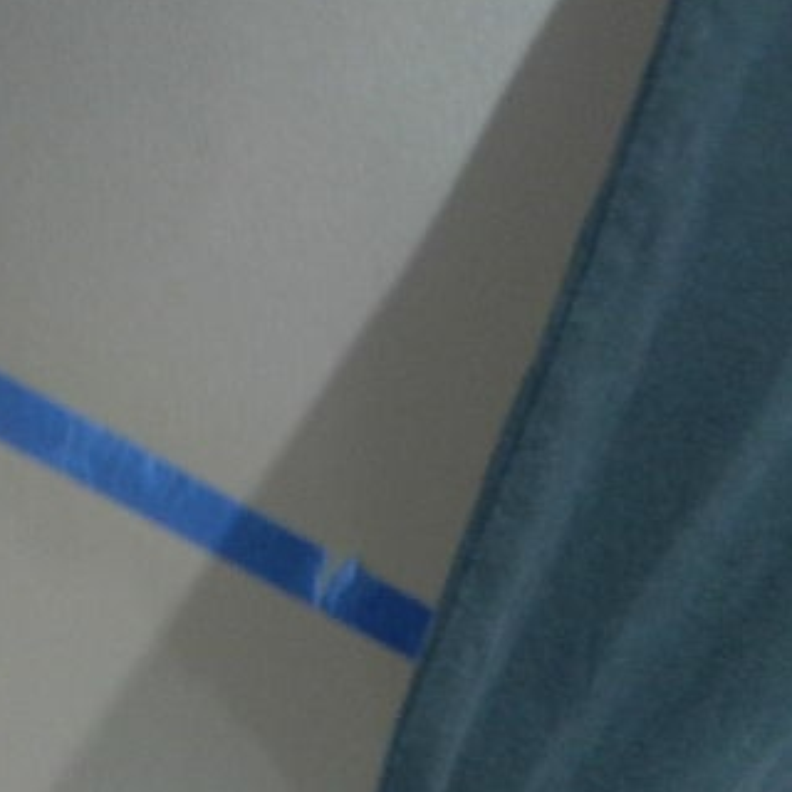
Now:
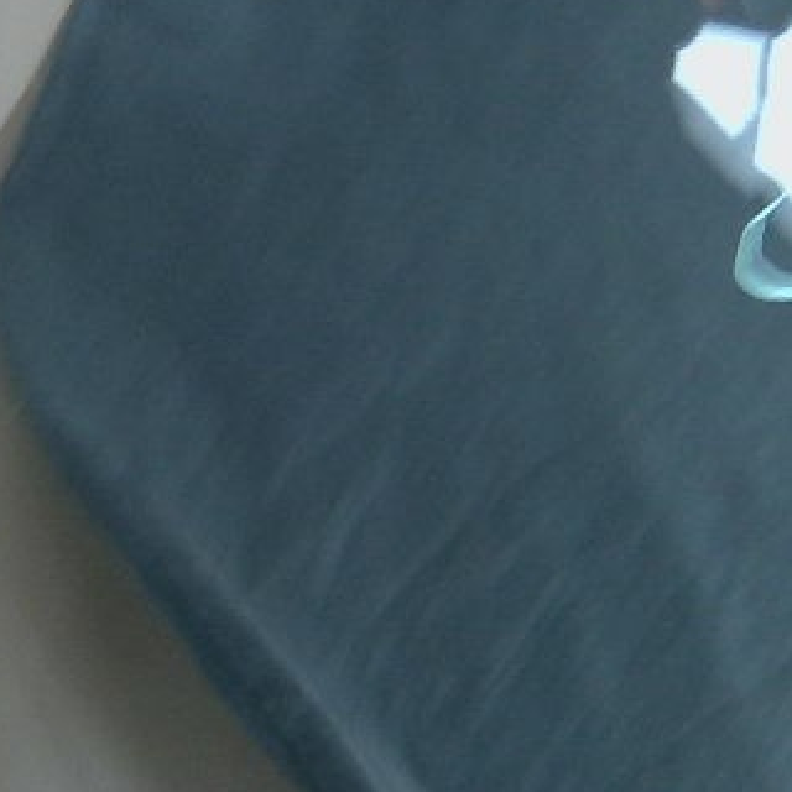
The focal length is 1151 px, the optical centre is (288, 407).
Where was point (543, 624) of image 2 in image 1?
out of view
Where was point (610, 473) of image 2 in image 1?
out of view
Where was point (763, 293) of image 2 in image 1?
out of view
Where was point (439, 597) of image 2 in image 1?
out of view
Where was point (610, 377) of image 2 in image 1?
out of view
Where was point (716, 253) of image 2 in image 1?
out of view
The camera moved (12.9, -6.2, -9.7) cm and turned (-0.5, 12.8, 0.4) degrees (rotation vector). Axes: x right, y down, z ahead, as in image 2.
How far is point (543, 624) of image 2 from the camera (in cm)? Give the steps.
In image 1: out of view, so can't triangulate
Depth ≈ 37.8 cm
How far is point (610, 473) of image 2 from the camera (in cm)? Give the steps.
In image 1: out of view, so can't triangulate
Depth ≈ 39.5 cm
